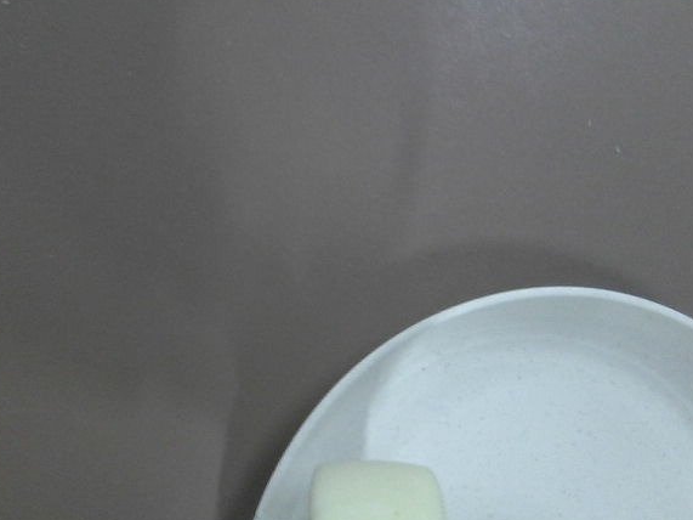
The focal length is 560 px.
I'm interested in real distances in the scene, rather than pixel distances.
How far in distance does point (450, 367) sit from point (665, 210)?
4.07 inches

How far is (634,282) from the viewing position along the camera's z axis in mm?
215

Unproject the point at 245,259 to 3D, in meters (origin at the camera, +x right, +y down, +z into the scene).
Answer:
(-0.036, 0.000, 0.200)

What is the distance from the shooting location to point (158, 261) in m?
0.20

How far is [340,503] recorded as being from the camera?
0.439 feet

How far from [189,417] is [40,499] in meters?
0.06

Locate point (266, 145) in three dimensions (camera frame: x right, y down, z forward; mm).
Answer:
(-29, -41, 202)

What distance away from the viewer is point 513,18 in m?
0.21

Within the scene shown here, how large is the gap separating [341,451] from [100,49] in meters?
0.16

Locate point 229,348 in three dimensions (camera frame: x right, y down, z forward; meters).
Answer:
(-0.041, 0.031, 0.199)

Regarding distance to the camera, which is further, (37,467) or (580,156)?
(580,156)

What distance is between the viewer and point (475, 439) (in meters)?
0.20

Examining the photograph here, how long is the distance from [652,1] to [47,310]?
250 mm

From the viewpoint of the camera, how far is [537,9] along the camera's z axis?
212 mm

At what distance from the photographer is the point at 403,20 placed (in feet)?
0.68

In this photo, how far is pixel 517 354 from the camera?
0.653 ft

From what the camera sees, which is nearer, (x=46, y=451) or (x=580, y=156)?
(x=46, y=451)

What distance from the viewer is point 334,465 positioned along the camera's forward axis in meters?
0.14

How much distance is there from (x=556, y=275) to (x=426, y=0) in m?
0.11

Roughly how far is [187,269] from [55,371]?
5.7 centimetres

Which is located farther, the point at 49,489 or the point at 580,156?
the point at 580,156
